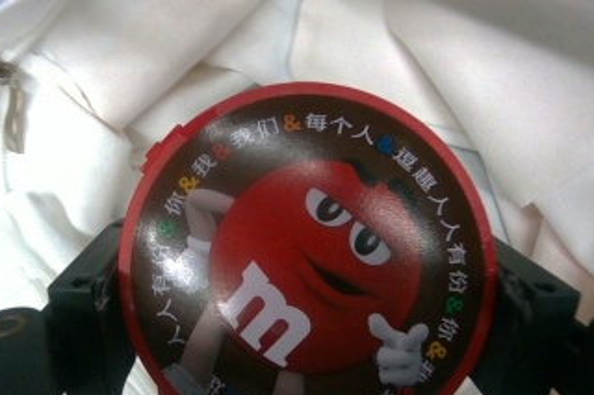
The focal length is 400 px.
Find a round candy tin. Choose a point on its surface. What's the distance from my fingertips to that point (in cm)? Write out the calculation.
Where the fingertips would meet: pixel (279, 253), depth ≈ 11.2 cm
Round candy tin: pixel (307, 267), depth ≈ 7.9 cm
Forward = object depth - fingertip depth = 7.9 - 11.2 = -3.3 cm
Right of the fingertips ≈ 0.3 cm
Down from the fingertips ≈ 0.0 cm
Straight-line distance = √(forward² + right² + down²) = √((-3.3)² + 0.3² + 0.0²) = 3.3 cm
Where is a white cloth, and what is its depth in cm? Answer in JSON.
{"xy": [513, 73], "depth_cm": 15.9}
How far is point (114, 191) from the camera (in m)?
0.165
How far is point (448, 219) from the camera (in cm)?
7.6
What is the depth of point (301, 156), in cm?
7.8
